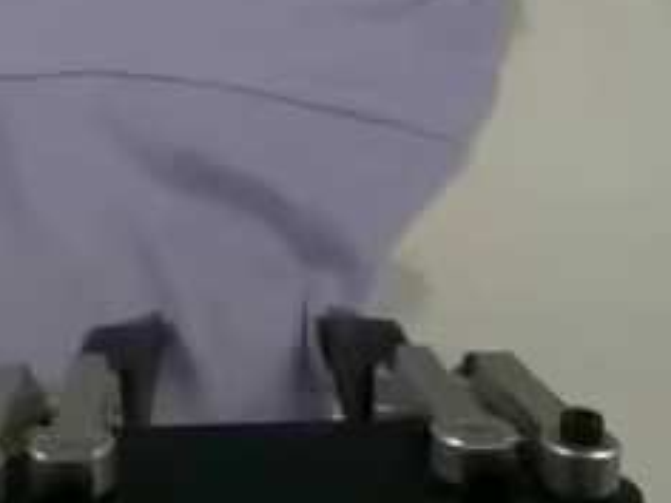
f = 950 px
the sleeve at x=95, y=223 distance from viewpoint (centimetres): 27.1
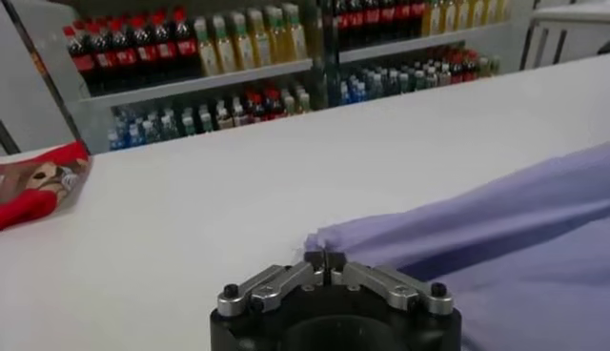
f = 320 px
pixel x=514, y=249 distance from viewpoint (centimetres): 26.7
